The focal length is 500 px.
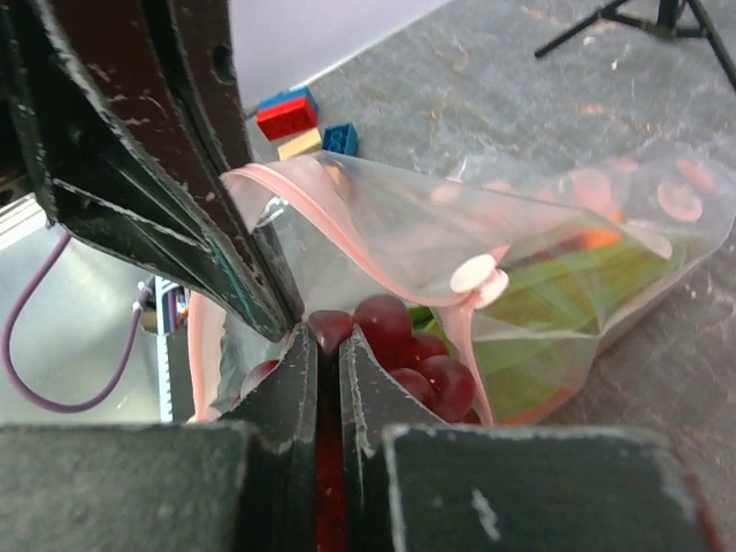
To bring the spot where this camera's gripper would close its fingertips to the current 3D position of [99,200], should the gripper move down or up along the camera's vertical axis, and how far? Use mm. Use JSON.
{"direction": "up", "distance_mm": 39}

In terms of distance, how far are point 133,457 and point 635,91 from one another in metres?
0.51

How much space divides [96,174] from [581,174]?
0.38m

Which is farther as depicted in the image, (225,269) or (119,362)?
(119,362)

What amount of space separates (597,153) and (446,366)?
0.35 metres

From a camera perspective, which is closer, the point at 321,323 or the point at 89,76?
the point at 89,76

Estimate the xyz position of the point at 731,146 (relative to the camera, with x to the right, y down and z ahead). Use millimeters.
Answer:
(271, -97, 386)

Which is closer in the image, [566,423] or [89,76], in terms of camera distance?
[89,76]

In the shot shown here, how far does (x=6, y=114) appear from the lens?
126 mm

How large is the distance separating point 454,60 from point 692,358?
1.263 feet

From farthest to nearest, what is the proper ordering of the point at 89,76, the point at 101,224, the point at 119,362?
the point at 119,362, the point at 101,224, the point at 89,76

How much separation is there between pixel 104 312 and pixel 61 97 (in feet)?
1.60

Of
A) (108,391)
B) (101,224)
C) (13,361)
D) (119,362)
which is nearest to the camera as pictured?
(101,224)

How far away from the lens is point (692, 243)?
0.35m

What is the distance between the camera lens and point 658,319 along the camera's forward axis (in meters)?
0.34

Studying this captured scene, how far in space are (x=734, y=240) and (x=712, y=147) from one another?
0.279 feet

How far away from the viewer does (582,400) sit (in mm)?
328

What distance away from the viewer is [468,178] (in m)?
0.46

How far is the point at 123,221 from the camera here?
0.15 meters

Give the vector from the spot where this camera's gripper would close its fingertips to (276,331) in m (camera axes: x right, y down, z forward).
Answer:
(-0.017, 0.000, 0.003)

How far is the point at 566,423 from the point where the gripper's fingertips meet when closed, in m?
0.24

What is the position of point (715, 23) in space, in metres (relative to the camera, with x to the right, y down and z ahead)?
(0.302, -0.220, 0.451)

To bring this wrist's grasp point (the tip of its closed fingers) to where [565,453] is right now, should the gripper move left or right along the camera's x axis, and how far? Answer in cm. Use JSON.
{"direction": "right", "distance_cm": 2.4}

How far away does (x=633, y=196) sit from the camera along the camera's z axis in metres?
0.39

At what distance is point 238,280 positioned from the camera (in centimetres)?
14.2

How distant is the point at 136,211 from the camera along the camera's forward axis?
13.7 cm

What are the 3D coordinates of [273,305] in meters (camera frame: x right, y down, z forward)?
(-0.028, 0.009, 0.147)
